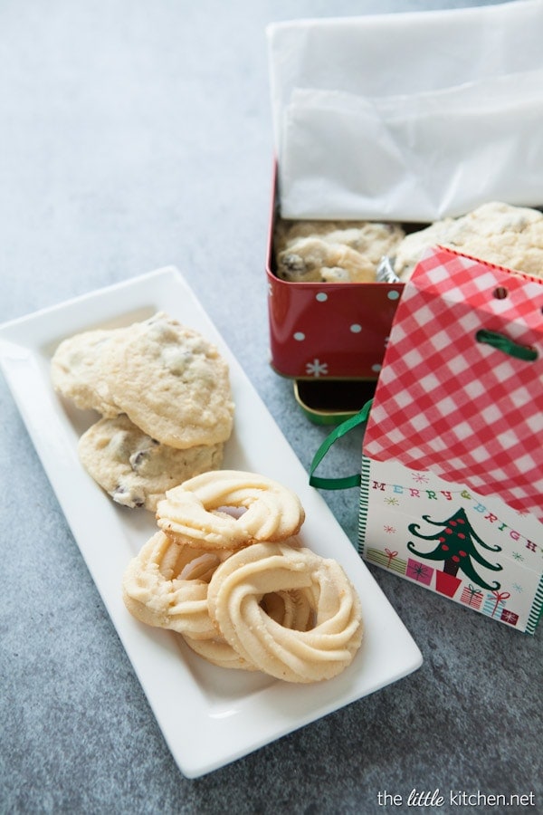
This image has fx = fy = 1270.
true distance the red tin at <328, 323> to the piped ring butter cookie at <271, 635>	16.4 cm
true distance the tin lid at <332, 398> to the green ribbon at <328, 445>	8.5 cm
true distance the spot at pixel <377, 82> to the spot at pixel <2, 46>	34.1 cm
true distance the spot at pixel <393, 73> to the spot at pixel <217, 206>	16.4 cm
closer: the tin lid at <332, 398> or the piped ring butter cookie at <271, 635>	The piped ring butter cookie
